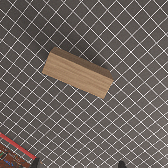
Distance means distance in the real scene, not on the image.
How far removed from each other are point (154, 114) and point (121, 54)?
0.16m

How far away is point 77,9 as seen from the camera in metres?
0.35

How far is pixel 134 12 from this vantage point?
13.87 inches

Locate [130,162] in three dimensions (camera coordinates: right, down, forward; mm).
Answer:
(115, 194, 471)

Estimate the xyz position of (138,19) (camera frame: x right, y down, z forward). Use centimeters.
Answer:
(10.1, -12.0, 35.7)

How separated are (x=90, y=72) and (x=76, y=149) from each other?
222mm

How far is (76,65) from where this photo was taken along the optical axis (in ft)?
1.05

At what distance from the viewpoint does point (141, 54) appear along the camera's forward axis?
37.9 centimetres

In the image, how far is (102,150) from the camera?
458 millimetres

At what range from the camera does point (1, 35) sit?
0.36m

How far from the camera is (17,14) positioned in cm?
35.0

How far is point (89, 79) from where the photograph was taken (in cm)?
32.9

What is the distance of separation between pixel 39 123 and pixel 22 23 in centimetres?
22.4

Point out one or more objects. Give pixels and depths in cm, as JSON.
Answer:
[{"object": "pencil", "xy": [15, 144], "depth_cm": 44.3}, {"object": "block", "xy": [78, 72], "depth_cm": 32.5}]
